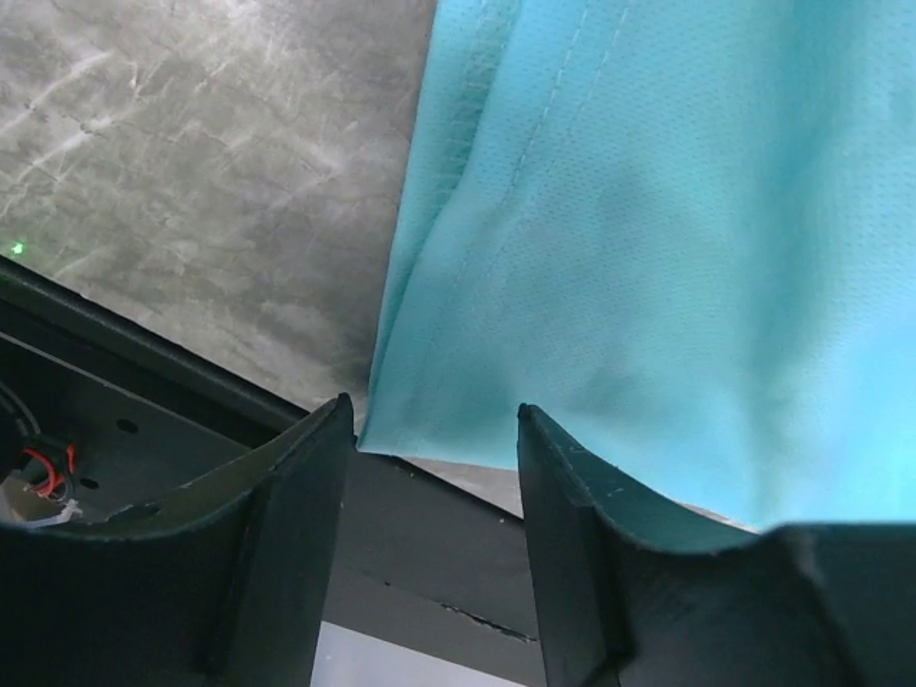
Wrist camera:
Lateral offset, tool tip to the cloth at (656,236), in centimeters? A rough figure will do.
It's 5 cm right.
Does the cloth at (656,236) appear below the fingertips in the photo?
No.
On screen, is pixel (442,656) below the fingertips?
Yes.
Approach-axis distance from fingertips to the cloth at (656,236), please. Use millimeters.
It's 17 mm.
